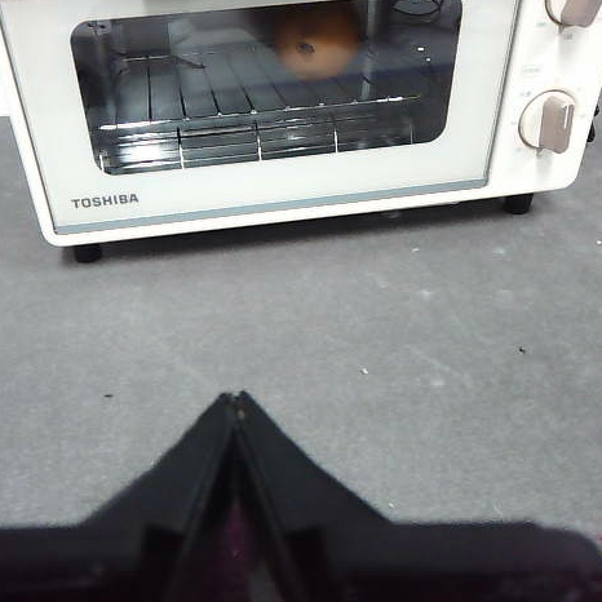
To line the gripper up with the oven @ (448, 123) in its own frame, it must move 4.1 cm up.
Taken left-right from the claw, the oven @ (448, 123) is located 13.7 cm right.
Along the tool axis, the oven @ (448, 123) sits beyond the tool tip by 28.7 cm.
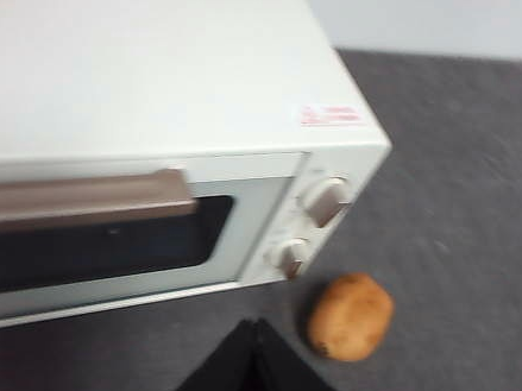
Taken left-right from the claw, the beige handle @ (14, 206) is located 11.9 cm left.
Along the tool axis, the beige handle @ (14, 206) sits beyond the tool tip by 15.1 cm.
